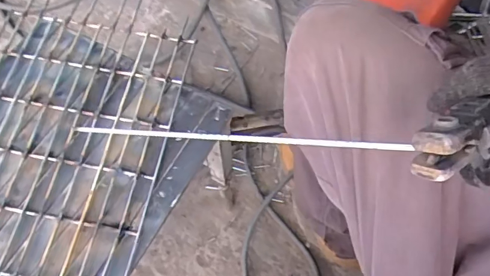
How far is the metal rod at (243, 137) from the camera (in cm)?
30.5
